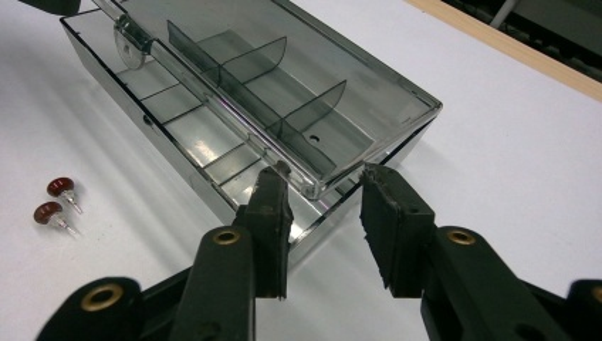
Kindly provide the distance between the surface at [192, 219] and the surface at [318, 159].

77 mm.

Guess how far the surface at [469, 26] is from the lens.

378 mm.

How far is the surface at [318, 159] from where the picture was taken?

178 mm.

